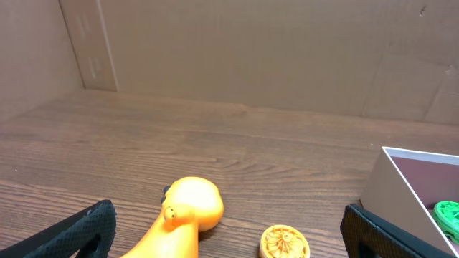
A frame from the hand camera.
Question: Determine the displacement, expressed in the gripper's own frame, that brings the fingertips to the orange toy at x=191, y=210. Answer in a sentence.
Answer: Move the gripper 38 millimeters left, 103 millimeters down and 103 millimeters forward.

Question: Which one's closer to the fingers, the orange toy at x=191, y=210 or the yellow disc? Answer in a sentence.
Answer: The closer one is the orange toy.

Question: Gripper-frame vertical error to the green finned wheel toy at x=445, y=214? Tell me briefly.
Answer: 151 millimeters down in the tool frame.

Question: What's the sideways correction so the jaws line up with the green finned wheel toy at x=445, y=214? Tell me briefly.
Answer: Best guess: 270 millimeters right.

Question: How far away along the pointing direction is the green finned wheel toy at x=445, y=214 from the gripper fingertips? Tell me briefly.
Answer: Approximately 143 millimeters.

